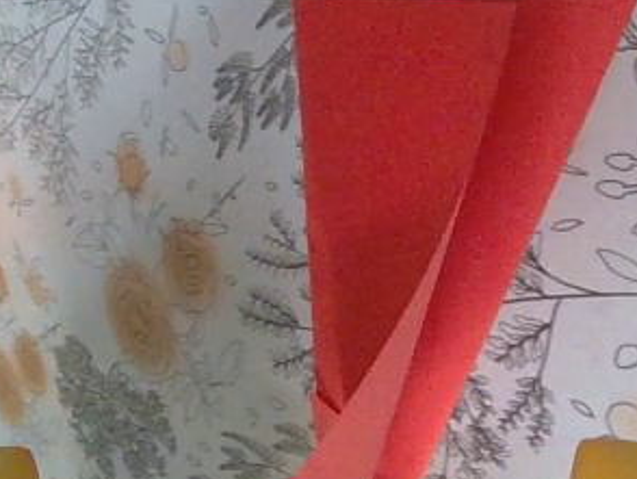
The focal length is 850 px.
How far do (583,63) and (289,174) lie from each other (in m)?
0.092

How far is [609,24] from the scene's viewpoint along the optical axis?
13.7cm

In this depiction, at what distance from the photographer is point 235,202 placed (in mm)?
234

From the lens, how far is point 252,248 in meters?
0.233

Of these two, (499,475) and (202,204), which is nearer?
(499,475)

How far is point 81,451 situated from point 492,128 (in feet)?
0.867

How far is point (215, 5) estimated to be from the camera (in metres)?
0.217

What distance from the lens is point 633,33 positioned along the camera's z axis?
14.1 cm

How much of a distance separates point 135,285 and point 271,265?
0.074m

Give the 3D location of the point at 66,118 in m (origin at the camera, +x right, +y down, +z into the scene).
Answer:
(-0.088, -0.042, 0.291)

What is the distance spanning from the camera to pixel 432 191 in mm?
160

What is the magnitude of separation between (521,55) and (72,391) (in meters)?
0.260

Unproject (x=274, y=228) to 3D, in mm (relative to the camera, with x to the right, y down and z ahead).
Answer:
(-12, -3, 224)

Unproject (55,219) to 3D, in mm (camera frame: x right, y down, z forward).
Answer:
(-99, -8, 317)

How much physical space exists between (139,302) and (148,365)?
0.89 inches

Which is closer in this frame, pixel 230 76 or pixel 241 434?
pixel 230 76

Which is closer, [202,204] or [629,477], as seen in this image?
[629,477]

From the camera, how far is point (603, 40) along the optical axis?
0.137 meters

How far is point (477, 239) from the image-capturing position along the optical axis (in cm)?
15.6

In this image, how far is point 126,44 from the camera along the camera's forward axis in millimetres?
252

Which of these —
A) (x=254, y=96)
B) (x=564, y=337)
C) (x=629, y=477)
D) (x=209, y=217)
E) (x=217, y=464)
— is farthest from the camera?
(x=217, y=464)

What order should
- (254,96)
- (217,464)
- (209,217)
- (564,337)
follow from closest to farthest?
(564,337) → (254,96) → (209,217) → (217,464)

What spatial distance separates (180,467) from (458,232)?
0.568 feet
